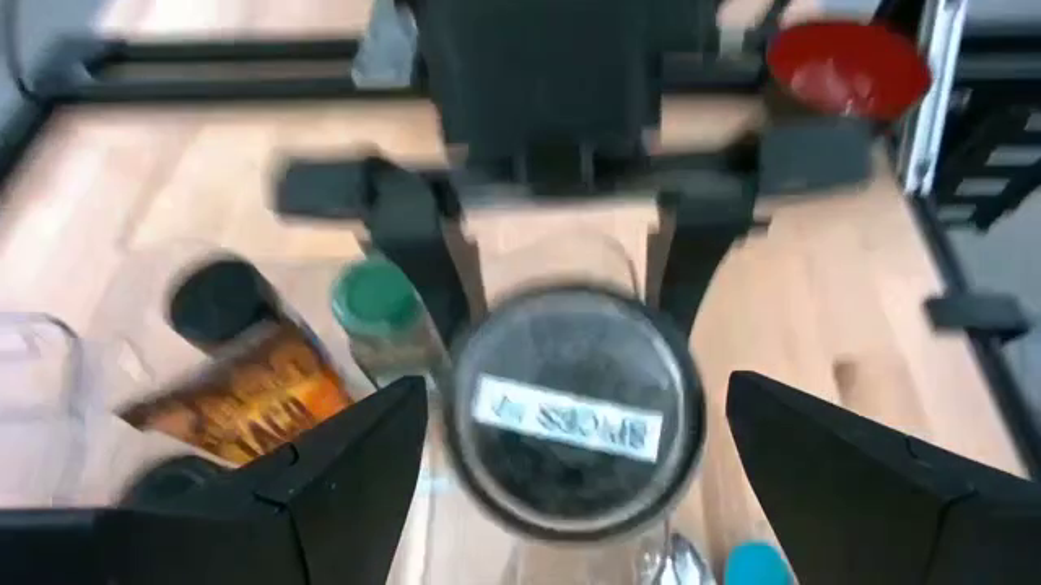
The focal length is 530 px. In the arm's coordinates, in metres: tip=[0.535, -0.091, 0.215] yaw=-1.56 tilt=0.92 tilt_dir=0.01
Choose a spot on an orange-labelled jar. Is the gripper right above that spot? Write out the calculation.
Orange-labelled jar: pixel (236, 398)
Going straight down, the gripper lands at: (573, 389)
Gap right in the image: about -0.137 m
Gap up in the image: about 0.043 m
Image right, in the arm's axes = (cos(yaw), sin(yaw)) = (cos(-1.56), sin(-1.56)) = (0.011, -1.000)
Image up, in the arm's axes = (-sin(yaw), cos(yaw)) = (1.000, 0.011)
Move = gap right * image right + gap up * image up = -0.137 * (0.011, -1.000) + 0.043 * (1.000, 0.011) = (0.041, 0.137) m
Goal = tip + move = (0.535, -0.091) + (0.041, 0.137) = (0.576, 0.046) m
Length of the move = sqrt(0.041^2 + 0.137^2) = 0.143 m
Lined up (within 0.02 m)? 0.143 >= 0.02, so no
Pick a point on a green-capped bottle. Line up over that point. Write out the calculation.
Green-capped bottle: pixel (378, 309)
Going straight down, the gripper lands at: (573, 389)
Gap right in the image: about -0.079 m
Gap up in the image: about 0.083 m
Image right, in the arm's axes = (cos(yaw), sin(yaw)) = (cos(-1.56), sin(-1.56)) = (0.011, -1.000)
Image up, in the arm's axes = (-sin(yaw), cos(yaw)) = (1.000, 0.011)
Move = gap right * image right + gap up * image up = -0.079 * (0.011, -1.000) + 0.083 * (1.000, 0.011) = (0.082, 0.080) m
Goal = tip + move = (0.535, -0.091) + (0.082, 0.080) = (0.617, -0.011) m
Length of the move = sqrt(0.082^2 + 0.080^2) = 0.115 m
Lined up to begin with (within 0.02 m)? 0.115 >= 0.02, so no
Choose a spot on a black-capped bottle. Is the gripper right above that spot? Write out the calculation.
Black-capped bottle: pixel (220, 301)
Going straight down, the gripper lands at: (573, 389)
Gap right in the image: about -0.148 m
Gap up in the image: about 0.083 m
Image right, in the arm's axes = (cos(yaw), sin(yaw)) = (cos(-1.56), sin(-1.56)) = (0.011, -1.000)
Image up, in the arm's axes = (-sin(yaw), cos(yaw)) = (1.000, 0.011)
Move = gap right * image right + gap up * image up = -0.148 * (0.011, -1.000) + 0.083 * (1.000, 0.011) = (0.081, 0.149) m
Goal = tip + move = (0.535, -0.091) + (0.081, 0.149) = (0.616, 0.058) m
Length of the move = sqrt(0.081^2 + 0.149^2) = 0.170 m
Lined up (within 0.02 m)? 0.170 >= 0.02, so no
